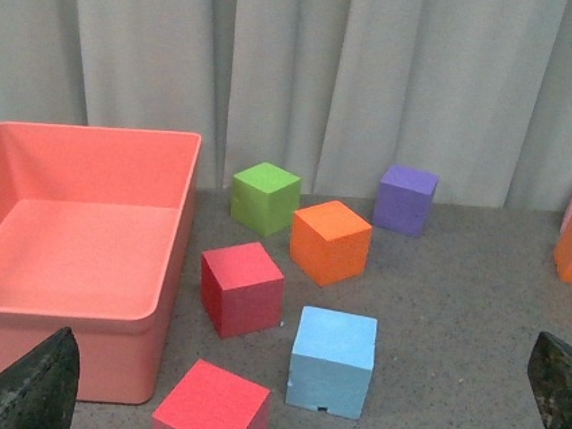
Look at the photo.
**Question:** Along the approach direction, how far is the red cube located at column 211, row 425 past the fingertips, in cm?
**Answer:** The approach depth from the fingertips to the red cube located at column 211, row 425 is about 16.7 centimeters.

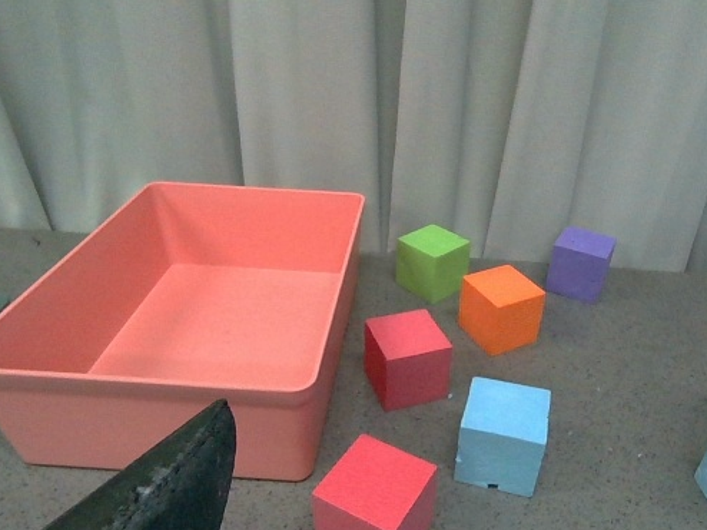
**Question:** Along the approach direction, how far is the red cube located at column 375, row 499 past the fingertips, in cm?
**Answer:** The approach depth from the fingertips to the red cube located at column 375, row 499 is about 17.1 centimeters.

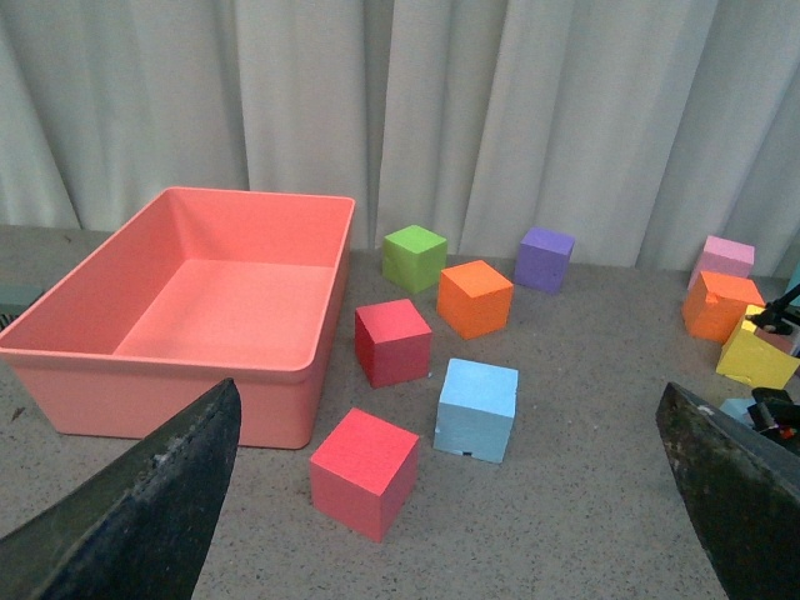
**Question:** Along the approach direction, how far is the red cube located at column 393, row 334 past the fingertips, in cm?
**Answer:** The approach depth from the fingertips to the red cube located at column 393, row 334 is about 32.1 centimeters.

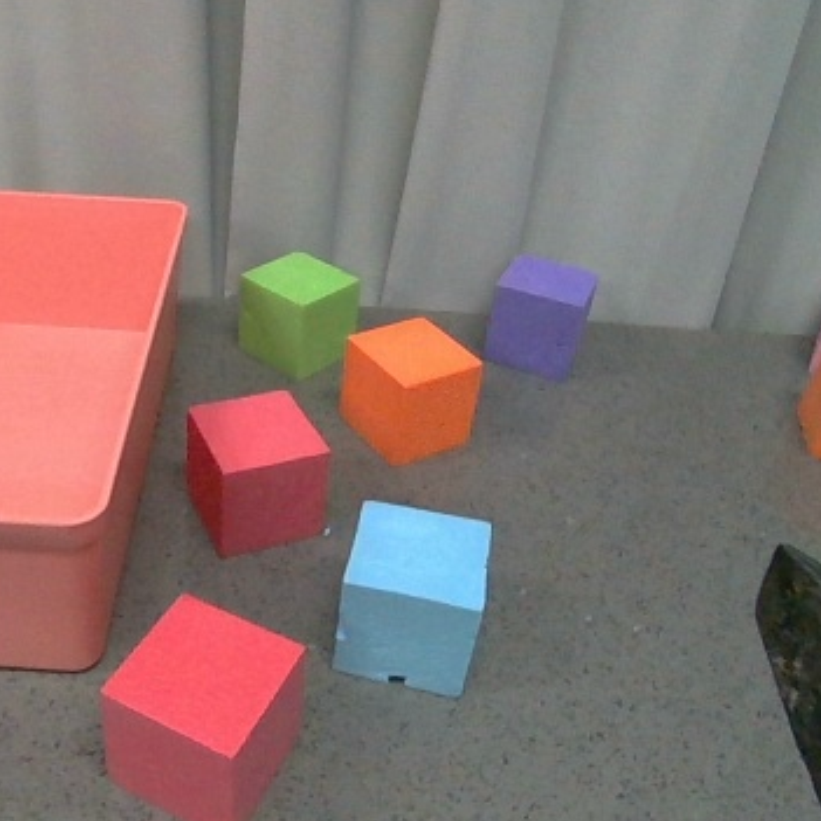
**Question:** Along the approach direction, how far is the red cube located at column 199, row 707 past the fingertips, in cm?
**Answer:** The approach depth from the fingertips to the red cube located at column 199, row 707 is about 16.7 centimeters.

